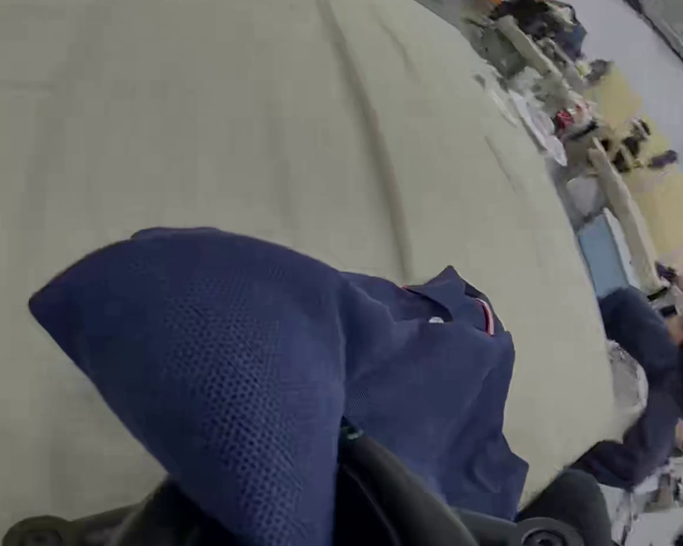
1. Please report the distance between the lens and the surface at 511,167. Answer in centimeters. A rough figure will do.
Estimated at 56 cm.
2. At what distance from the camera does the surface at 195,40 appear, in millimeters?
Somewhere near 262 mm.
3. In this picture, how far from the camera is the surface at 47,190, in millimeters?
Roughly 152 mm.
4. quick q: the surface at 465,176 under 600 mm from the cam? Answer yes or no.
yes
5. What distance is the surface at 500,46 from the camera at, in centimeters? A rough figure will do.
It's 322 cm away.
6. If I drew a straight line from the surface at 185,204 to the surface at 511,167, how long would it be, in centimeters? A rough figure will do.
It's about 58 cm.
